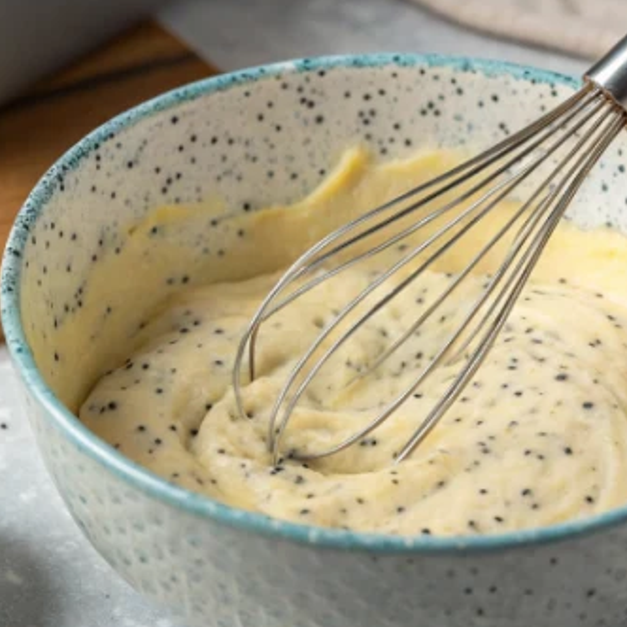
From the viewpoint of this photo, the whisk wire loop located at x=429, y=250 is 23.4 in away.
